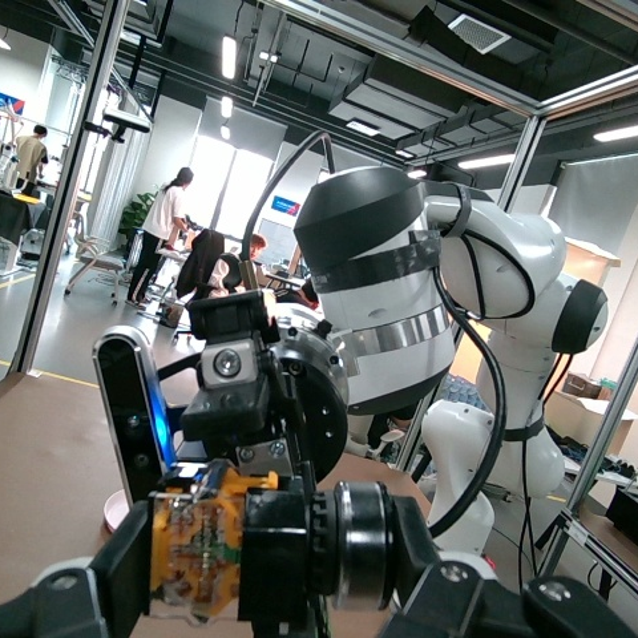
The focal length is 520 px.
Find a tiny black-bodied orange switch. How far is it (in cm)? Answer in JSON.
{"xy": [197, 550], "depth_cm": 13.4}
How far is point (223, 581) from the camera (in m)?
0.133
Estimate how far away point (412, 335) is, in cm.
36.4
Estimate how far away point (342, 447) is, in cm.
27.7
